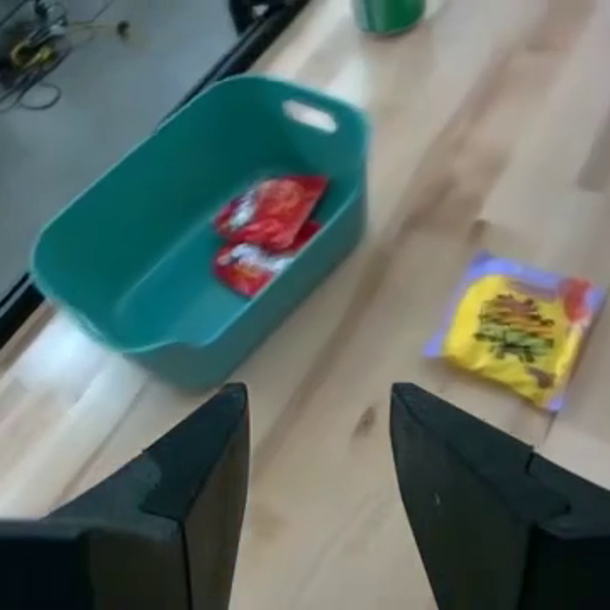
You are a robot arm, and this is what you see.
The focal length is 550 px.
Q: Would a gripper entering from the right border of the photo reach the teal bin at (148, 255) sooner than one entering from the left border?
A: No
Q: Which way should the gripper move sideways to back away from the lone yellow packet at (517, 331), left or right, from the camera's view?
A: Left
